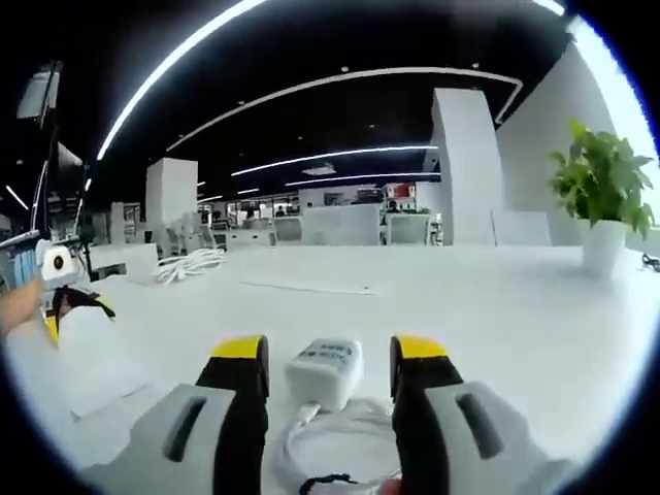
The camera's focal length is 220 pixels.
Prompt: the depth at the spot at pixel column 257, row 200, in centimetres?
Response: 497.4

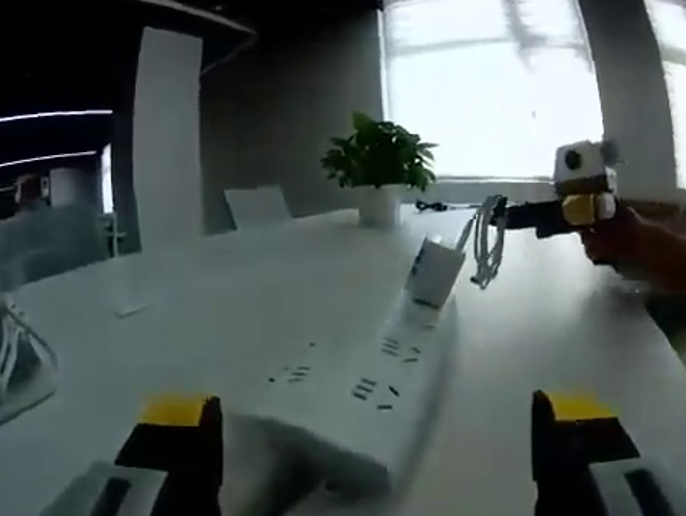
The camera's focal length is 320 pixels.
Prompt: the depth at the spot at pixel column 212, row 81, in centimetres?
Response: 325.2

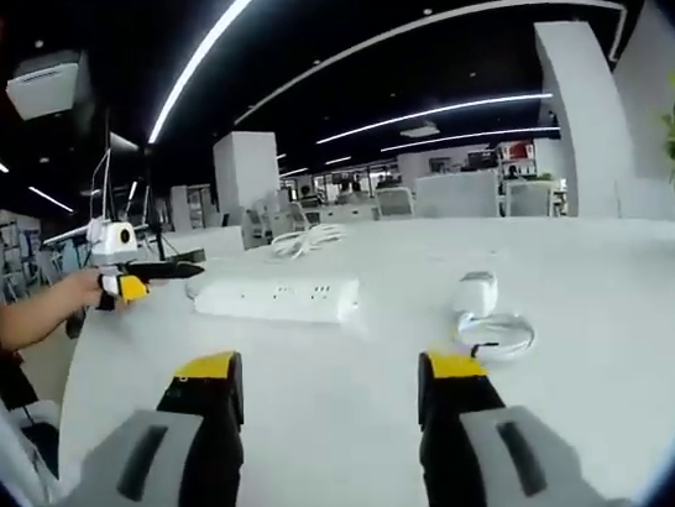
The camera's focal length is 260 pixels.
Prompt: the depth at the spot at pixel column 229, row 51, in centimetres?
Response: 219.8

